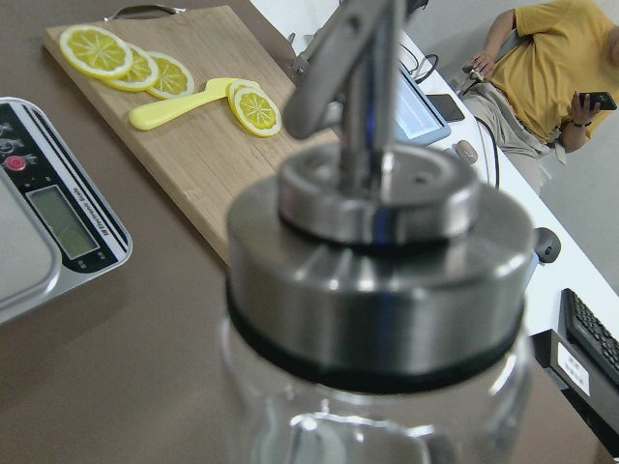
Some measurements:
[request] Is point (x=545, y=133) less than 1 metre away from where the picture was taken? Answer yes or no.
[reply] No
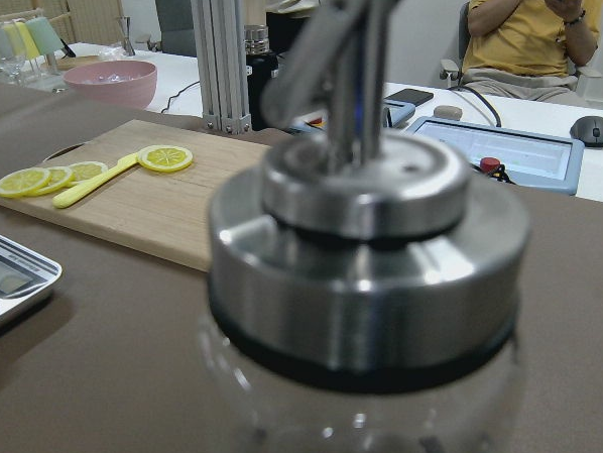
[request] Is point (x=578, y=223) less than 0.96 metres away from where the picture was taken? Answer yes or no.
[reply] Yes
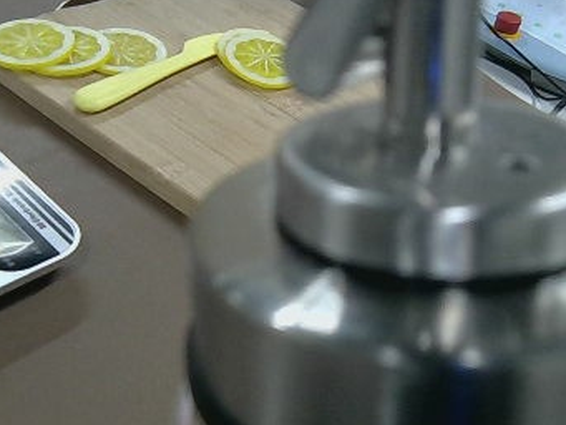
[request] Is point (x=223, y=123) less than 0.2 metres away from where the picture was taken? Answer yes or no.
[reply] No
